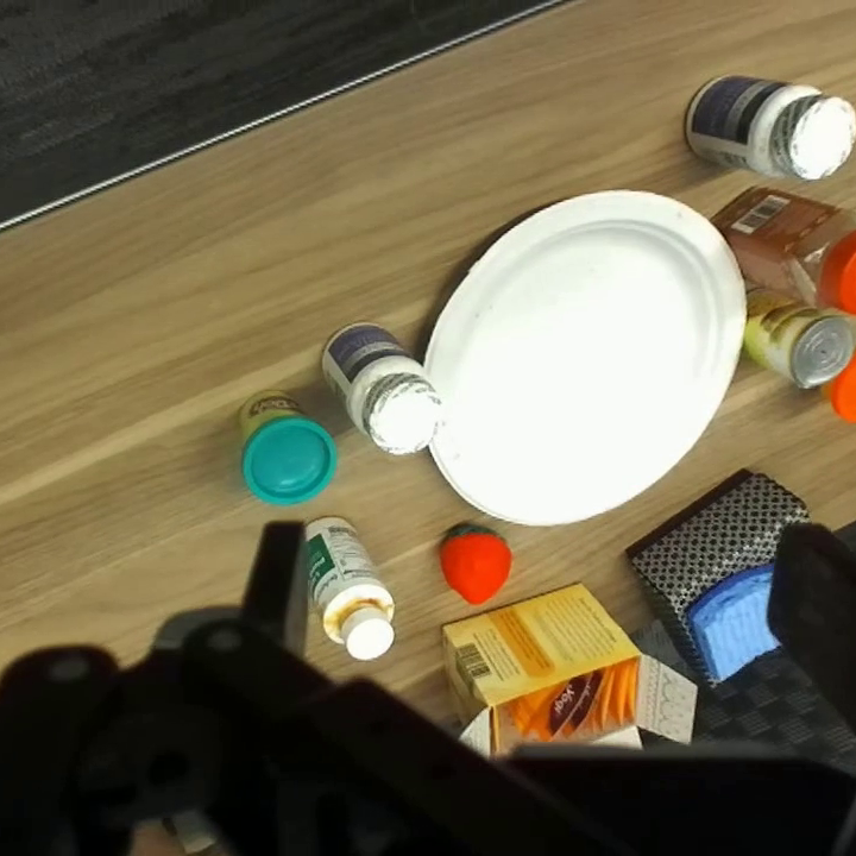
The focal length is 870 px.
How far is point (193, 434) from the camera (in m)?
0.49
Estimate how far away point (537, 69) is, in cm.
46.2
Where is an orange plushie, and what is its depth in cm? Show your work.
Position in the image: (476, 562)
Edges: (444, 536), (503, 584)
Span in pixels = sqrt((503 - 444)^2 + (584 - 536)^2) = 76 px
Physical span ≈ 4.8 cm
Depth = focal length * physical span / span in pixels = 870 * 4.8 / 76 = 54.9 cm
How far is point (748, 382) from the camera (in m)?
0.60
